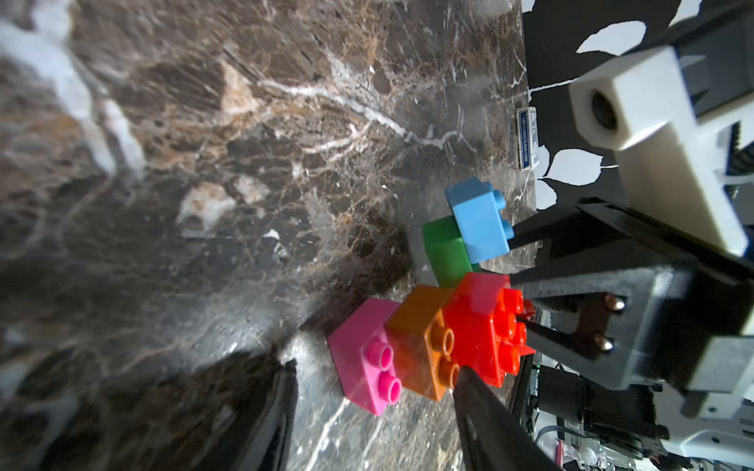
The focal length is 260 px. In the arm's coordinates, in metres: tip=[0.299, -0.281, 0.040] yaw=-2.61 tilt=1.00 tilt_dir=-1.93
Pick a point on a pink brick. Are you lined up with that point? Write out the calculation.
Pink brick: pixel (359, 347)
Spot straight below the gripper: (346, 368)
Offset right in the image ≈ 0.001 m
Offset up in the image ≈ 0.008 m
Image right, in the arm's axes = (cos(yaw), sin(yaw)) = (cos(-2.61), sin(-2.61)) = (-0.862, -0.507)
Image up, in the arm's axes = (-sin(yaw), cos(yaw)) = (0.507, -0.862)
Move = offset right × image right + offset up × image up = 0.001 × (-0.862, -0.507) + 0.008 × (0.507, -0.862) = (0.003, -0.007) m
Goal = tip + move = (0.299, -0.281) + (0.003, -0.007) = (0.302, -0.288) m
Length of the move = √(0.003² + (-0.007)²) = 0.008 m
Lined up (within 0.02 m)? 0.008 < 0.02, so yes
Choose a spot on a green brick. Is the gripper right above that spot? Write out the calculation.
Green brick: pixel (443, 244)
Spot straight below the gripper: (346, 368)
Offset right in the image ≈ 0.050 m
Offset up in the image ≈ 0.046 m
Image right, in the arm's axes = (cos(yaw), sin(yaw)) = (cos(-2.61), sin(-2.61)) = (-0.862, -0.507)
Image up, in the arm's axes = (-sin(yaw), cos(yaw)) = (0.507, -0.862)
Move = offset right × image right + offset up × image up = 0.050 × (-0.862, -0.507) + 0.046 × (0.507, -0.862) = (-0.020, -0.065) m
Goal = tip + move = (0.299, -0.281) + (-0.020, -0.065) = (0.279, -0.346) m
Length of the move = √((-0.020)² + (-0.065)²) = 0.068 m
Lined up (within 0.02 m)? 0.068 ≥ 0.02, so no
